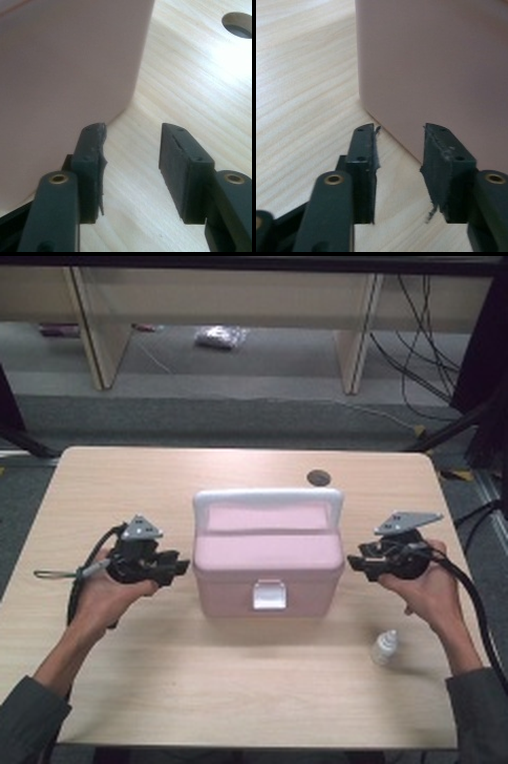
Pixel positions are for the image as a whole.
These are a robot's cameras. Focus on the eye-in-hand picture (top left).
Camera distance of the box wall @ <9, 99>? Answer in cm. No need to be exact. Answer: 10 cm.
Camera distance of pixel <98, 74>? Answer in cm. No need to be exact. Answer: 14 cm.
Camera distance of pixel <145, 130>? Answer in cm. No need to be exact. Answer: 19 cm.
